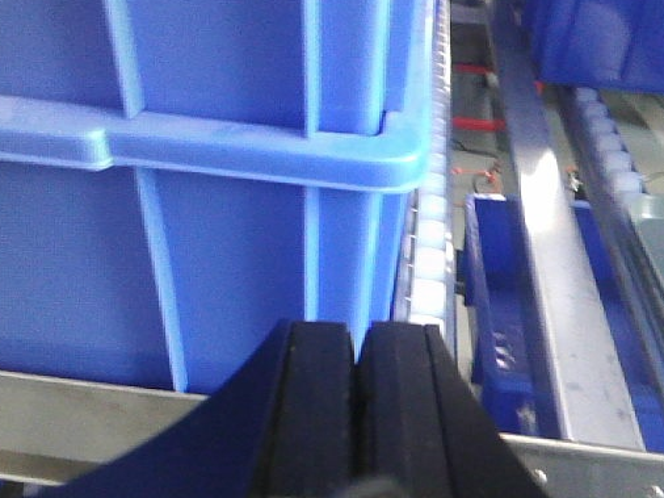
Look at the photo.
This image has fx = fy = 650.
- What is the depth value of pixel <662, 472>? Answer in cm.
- Roughly 31.5 cm
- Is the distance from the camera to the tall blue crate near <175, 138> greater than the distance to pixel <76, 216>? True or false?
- False
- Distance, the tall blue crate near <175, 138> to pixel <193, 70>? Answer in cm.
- Roughly 2.5 cm
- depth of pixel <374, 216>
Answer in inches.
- Roughly 10.4 in
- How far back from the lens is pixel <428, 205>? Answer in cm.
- Roughly 49.7 cm
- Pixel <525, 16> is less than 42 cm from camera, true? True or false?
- False
